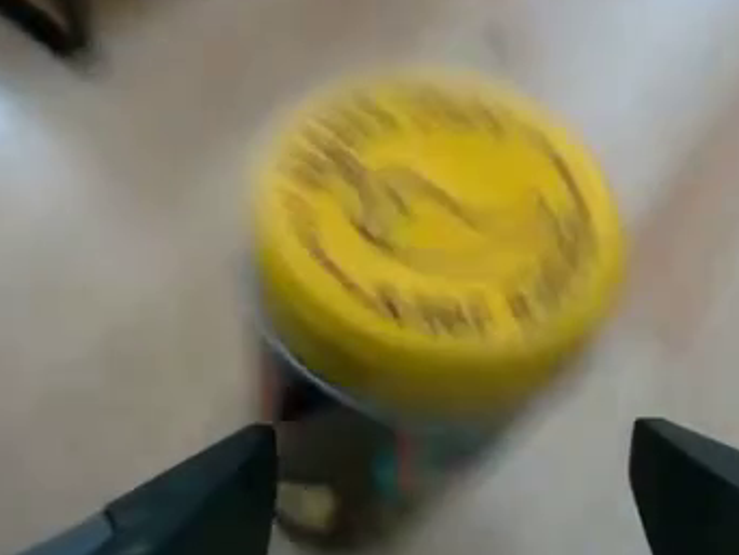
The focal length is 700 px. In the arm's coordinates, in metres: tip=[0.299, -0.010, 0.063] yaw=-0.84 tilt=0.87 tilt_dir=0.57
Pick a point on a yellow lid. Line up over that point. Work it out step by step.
Yellow lid: pixel (441, 240)
Going straight down, the gripper lands at: (445, 455)
Offset right in the image ≈ -0.008 m
Offset up in the image ≈ 0.017 m
Image right, in the arm's axes = (cos(yaw), sin(yaw)) = (cos(-0.84), sin(-0.84)) = (0.667, -0.745)
Image up, in the arm's axes = (-sin(yaw), cos(yaw)) = (0.745, 0.667)
Move = offset right * image right + offset up * image up = -0.008 * (0.667, -0.745) + 0.017 * (0.745, 0.667) = (0.007, 0.017) m
Target = tip + move = (0.299, -0.010) + (0.007, 0.017) = (0.306, 0.007) m
Length of the move = sqrt(0.007^2 + 0.017^2) = 0.018 m
Lined up before moving (within 0.02 m)? 0.018 < 0.02, so yes
